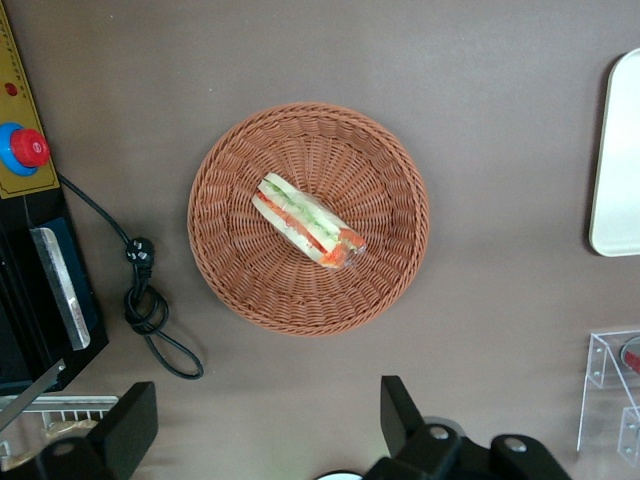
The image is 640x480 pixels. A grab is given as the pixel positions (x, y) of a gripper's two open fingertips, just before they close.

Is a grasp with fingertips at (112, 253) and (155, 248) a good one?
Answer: No

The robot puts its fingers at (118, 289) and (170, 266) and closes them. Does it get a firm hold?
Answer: No

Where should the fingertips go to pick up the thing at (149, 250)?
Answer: [[123, 285], [163, 281]]

